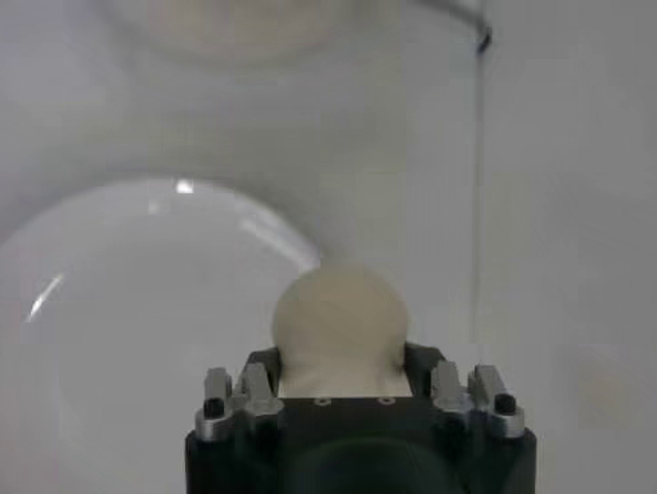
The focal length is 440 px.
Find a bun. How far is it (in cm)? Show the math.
Position in the image: (341, 322)
Edge pixels: (272, 331), (406, 329)
Apparent span = sqrt((406 - 272)^2 + (331 - 329)^2) = 134 px
Real span ≈ 7.0 cm
Distance from the camera = focal length * real span / apparent span = 440 * 7.0 / 134 = 23.0 cm
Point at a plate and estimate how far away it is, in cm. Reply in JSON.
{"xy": [93, 351], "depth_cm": 35.4}
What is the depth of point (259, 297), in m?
0.403
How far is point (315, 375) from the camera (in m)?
0.221
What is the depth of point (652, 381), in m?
0.328
